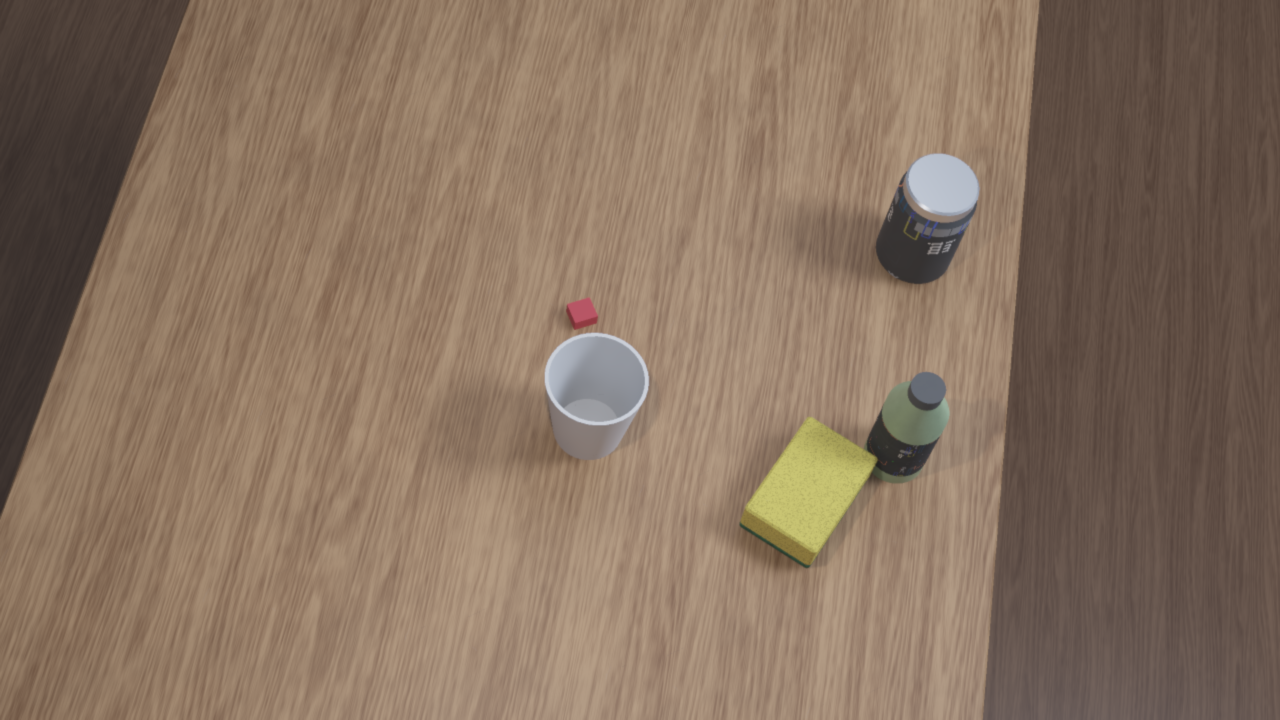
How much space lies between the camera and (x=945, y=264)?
1.752 m

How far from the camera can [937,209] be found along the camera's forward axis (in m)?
1.670

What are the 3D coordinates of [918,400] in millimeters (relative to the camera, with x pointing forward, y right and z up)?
(1566, 231, -34)

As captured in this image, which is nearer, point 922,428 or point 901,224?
point 922,428

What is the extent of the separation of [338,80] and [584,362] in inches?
16.06

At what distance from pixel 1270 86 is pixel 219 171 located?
79.33 inches

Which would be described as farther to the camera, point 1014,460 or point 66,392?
point 1014,460

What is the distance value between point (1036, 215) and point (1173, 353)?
0.302 m

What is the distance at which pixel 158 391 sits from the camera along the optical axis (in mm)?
1640

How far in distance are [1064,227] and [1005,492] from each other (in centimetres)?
48.2

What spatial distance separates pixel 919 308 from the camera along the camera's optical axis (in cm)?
176.2

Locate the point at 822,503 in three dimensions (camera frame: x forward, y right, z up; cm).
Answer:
(161.3, 15.6, -12.2)

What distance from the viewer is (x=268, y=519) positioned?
1.594 meters

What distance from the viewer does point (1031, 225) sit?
2.953m

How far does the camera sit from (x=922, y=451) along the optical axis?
1.618m

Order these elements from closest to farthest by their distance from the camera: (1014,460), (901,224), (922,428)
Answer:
(922,428) < (901,224) < (1014,460)

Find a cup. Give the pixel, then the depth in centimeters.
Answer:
[594,393], 166.9 centimeters

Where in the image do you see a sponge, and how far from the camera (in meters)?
(807, 492), 1.617 meters

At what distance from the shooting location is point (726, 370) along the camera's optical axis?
1.709m
